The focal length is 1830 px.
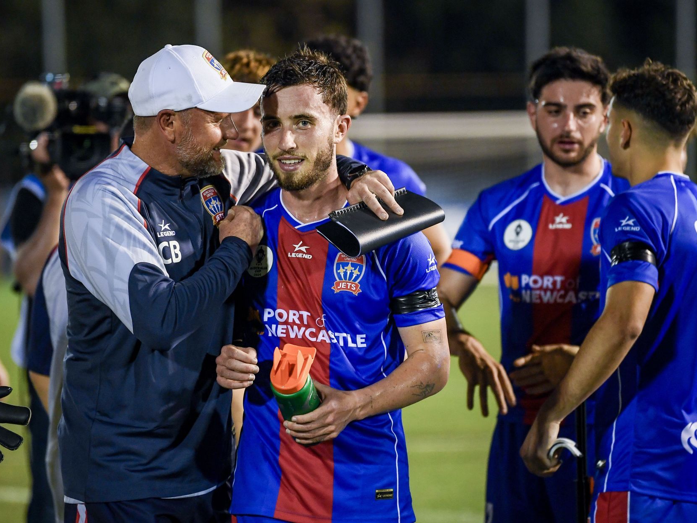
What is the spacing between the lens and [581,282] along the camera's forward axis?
304 inches

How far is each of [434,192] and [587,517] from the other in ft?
93.6

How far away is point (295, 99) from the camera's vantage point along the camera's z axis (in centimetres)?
589

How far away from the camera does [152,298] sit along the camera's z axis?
534cm

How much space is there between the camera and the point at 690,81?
6880 millimetres

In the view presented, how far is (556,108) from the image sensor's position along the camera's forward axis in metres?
8.05

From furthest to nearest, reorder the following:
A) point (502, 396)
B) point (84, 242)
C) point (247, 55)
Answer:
point (247, 55) → point (502, 396) → point (84, 242)

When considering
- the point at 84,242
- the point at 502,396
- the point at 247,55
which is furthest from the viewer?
the point at 247,55

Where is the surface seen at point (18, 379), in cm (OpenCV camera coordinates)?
(-365, 130, 2029)

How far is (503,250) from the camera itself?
26.6 feet

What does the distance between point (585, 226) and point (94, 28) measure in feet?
120

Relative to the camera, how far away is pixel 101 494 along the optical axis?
5.69m

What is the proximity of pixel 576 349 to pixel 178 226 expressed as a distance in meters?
1.99

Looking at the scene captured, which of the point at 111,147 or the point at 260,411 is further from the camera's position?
the point at 111,147

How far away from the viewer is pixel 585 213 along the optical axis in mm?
7918

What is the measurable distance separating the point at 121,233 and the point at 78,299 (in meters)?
0.40

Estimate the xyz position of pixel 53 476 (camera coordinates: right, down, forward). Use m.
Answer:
(-1.28, 0.93, 7.94)

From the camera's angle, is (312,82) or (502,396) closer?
(312,82)

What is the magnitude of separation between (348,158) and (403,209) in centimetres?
75

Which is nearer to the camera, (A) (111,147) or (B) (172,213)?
(B) (172,213)

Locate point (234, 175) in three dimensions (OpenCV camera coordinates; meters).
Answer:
(-0.41, -0.31, 6.62)

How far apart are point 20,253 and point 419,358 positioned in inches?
183

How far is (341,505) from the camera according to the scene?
18.8 ft
